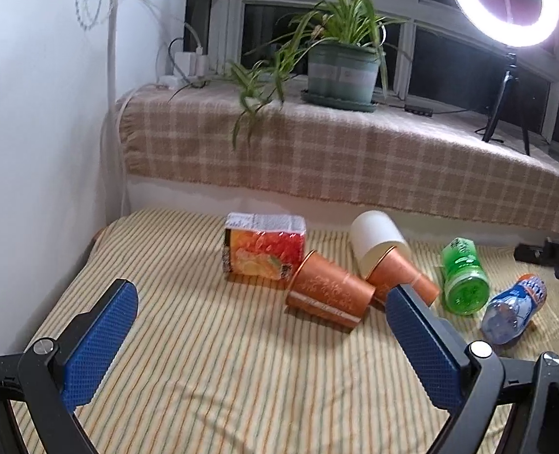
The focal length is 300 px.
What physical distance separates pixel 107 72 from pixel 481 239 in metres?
0.734

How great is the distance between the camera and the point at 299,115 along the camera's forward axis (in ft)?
1.348

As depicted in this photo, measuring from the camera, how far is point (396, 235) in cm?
37.7

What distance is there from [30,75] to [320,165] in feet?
1.376

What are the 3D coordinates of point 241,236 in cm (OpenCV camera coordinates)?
(-4.4, 1.1, 34.3)

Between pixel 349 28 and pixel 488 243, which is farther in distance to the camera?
pixel 488 243

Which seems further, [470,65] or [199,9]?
[470,65]

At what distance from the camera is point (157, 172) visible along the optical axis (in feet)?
1.538

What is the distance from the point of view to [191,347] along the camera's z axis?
277 millimetres

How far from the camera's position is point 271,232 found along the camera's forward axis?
1.131 ft

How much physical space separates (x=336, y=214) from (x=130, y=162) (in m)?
0.357

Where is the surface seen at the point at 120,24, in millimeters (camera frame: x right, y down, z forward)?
(-259, -329, 359)

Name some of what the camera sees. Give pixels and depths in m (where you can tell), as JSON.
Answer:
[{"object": "potted plant", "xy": [343, 73], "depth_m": 0.456}, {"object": "green tea bottle", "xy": [464, 276], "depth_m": 0.329}, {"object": "orange juice carton", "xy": [265, 249], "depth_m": 0.343}, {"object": "blue bottle", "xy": [514, 310]}, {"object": "plaid-covered sill", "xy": [355, 154], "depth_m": 0.429}, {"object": "white cup", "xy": [377, 238], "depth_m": 0.372}]

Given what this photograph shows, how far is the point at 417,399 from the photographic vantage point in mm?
242

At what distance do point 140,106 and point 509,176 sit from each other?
64.5 centimetres

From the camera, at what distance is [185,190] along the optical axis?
1.588 ft

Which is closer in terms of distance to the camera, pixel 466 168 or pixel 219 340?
pixel 219 340

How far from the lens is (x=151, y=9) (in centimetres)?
43.3
